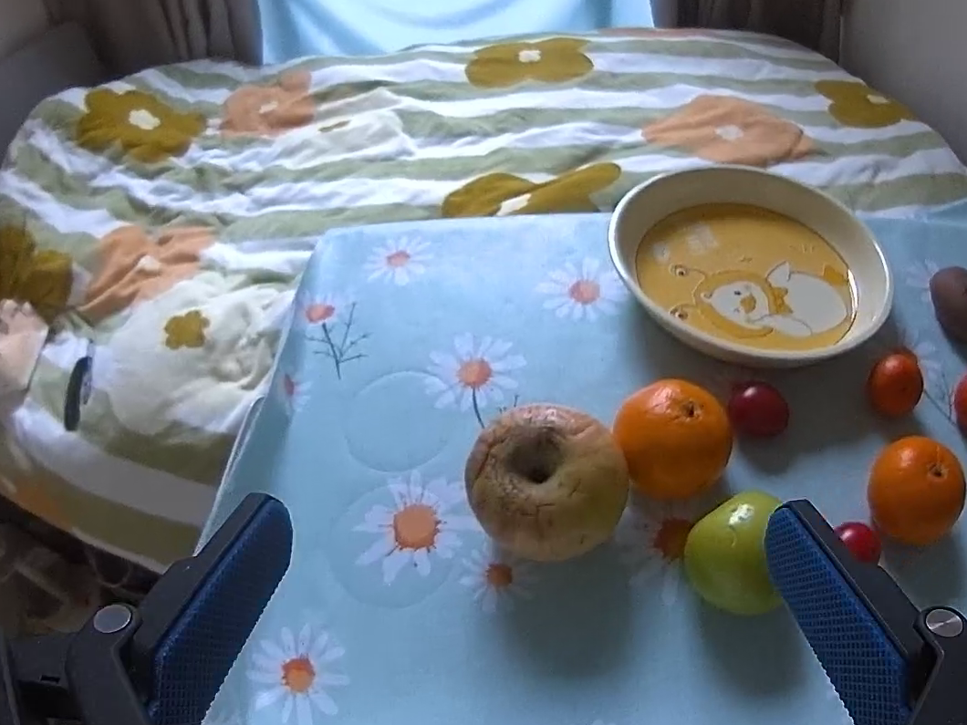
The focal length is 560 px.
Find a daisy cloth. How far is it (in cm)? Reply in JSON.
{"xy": [444, 657], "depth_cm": 22.7}
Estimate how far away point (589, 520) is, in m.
0.222
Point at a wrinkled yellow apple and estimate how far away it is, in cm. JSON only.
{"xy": [546, 481], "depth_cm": 23.0}
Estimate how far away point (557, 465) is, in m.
0.231
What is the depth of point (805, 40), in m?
1.308
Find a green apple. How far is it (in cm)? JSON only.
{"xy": [732, 553], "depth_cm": 20.8}
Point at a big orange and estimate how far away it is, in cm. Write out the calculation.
Pixel: (672, 439)
Edge pixels: (653, 382), (699, 495)
Apparent size = √((699 - 653)² + (495 - 382)²) = 122 px
Actual size ≈ 5.9 cm
Distance = focal length × actual size / apparent size = 560 × 5.9 / 122 = 27.1 cm
